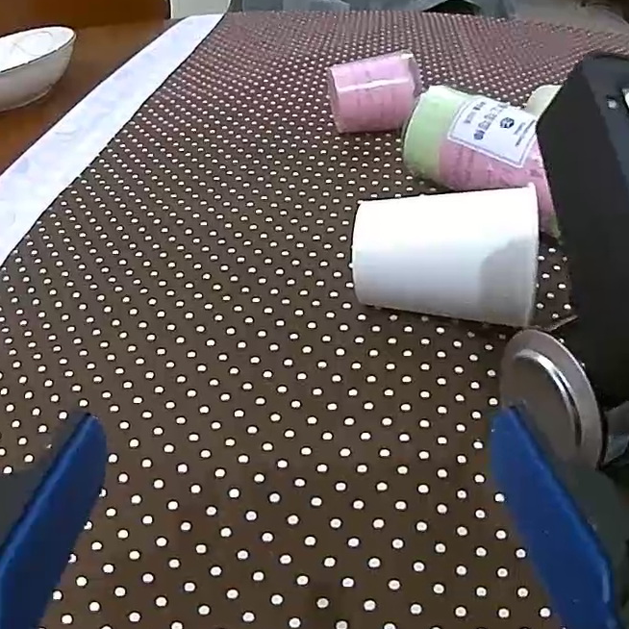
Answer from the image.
Question: Quick one: is the white paper cup seen at (460, 257) closer to the lens than the bowl seen at (11, 70), or farther?
Answer: closer

Question: To reach the white paper cup seen at (460, 257), which way would the bowl seen at (11, 70) need to slide across the image, right or left?
Answer: right

Question: Looking at the frame, which way is the white paper cup seen at (460, 257) from the pink cup seen at (374, 92), up or down?
Answer: down

Question: one word, left or right: which side of the bowl seen at (11, 70) is the pink cup seen at (374, 92) on in the picture?
Answer: right

Question: In comparison to the white paper cup seen at (460, 257), how is the pink cup seen at (374, 92) placed relative to the camera: farther or closer?
Answer: farther

